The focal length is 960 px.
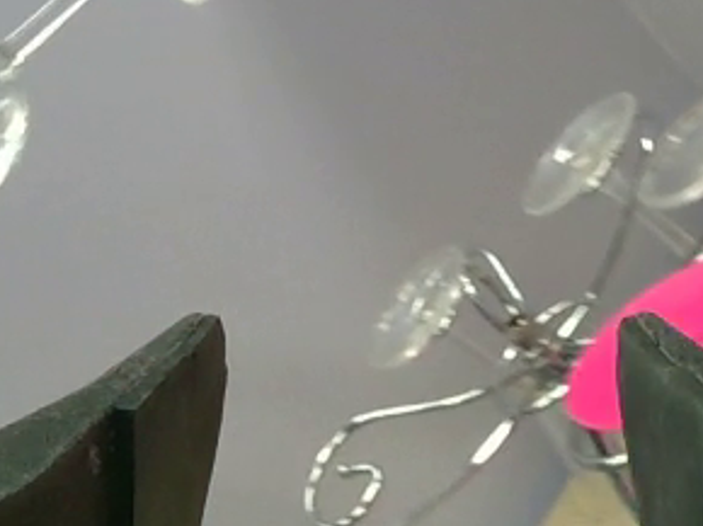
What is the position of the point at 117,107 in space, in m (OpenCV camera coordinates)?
(-0.187, -0.125, 0.778)

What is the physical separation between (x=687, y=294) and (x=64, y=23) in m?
0.62

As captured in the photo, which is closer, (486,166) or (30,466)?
(30,466)

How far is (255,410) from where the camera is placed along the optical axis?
809 mm

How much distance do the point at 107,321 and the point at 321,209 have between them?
0.654 feet

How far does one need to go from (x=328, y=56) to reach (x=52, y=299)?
308 millimetres

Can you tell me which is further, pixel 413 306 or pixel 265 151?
pixel 265 151

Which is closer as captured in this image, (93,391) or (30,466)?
(30,466)

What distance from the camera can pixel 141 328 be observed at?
2.559 feet

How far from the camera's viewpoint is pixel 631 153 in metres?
0.39

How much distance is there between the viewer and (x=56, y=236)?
76.1 centimetres

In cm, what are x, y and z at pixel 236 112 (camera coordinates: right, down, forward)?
(-9.6, -12.7, 81.0)

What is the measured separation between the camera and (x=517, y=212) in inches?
35.33

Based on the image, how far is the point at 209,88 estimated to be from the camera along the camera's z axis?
80.2 centimetres

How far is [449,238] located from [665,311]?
596mm

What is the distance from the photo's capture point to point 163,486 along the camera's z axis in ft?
0.39

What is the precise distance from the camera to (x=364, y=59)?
0.85m

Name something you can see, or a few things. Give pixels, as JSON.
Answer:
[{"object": "rack", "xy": [493, 437]}]
